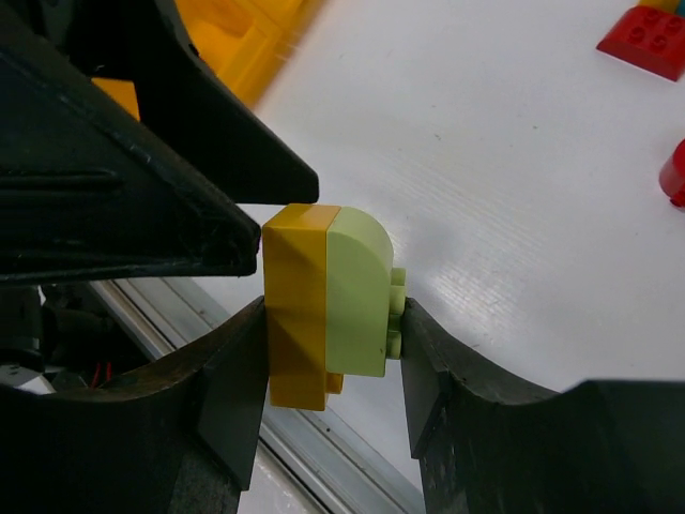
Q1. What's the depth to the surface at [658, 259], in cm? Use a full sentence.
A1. The surface at [658, 259] sits 28 centimetres from the camera.

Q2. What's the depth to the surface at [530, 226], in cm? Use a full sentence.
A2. The surface at [530, 226] sits 32 centimetres from the camera.

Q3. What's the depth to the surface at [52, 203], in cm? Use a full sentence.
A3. The surface at [52, 203] sits 10 centimetres from the camera.

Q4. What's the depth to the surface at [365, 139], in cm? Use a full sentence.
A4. The surface at [365, 139] sits 39 centimetres from the camera.

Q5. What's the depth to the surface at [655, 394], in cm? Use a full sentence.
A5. The surface at [655, 394] sits 3 centimetres from the camera.

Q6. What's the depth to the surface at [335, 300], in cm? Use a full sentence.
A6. The surface at [335, 300] sits 13 centimetres from the camera.

